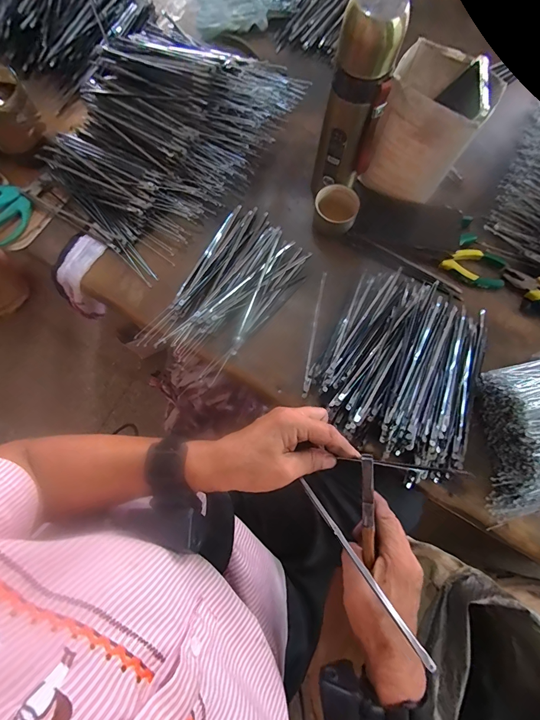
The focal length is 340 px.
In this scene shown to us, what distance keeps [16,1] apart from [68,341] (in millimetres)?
809

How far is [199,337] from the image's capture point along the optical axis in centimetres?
47.7

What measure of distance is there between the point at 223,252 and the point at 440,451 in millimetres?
398

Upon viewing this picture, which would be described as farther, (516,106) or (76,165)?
(516,106)

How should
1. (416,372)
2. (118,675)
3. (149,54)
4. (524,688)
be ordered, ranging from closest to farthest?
(118,675) < (416,372) < (149,54) < (524,688)

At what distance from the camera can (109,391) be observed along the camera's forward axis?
1.090 metres

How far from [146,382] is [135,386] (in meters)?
0.036

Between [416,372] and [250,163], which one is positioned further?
[250,163]

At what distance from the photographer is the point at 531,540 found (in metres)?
0.432

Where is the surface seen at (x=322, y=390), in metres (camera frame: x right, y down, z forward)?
(0.069, 0.040, 0.444)

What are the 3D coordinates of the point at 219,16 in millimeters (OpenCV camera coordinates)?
(-92, -623, 615)

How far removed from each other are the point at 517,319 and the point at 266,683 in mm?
539

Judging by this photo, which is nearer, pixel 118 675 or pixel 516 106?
pixel 118 675

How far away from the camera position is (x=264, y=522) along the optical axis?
419mm

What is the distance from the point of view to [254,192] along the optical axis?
0.544 metres

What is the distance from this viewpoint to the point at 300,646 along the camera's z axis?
42.1 centimetres

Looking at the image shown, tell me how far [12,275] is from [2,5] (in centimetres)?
69.2

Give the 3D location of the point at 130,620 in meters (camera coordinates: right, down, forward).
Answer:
(-0.085, 0.159, 0.207)

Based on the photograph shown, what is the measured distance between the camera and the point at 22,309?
112.9 centimetres

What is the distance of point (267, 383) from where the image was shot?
1.552 ft

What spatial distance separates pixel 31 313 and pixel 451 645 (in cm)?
135.2

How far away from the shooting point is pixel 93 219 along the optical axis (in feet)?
1.709

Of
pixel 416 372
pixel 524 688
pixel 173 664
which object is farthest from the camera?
pixel 524 688
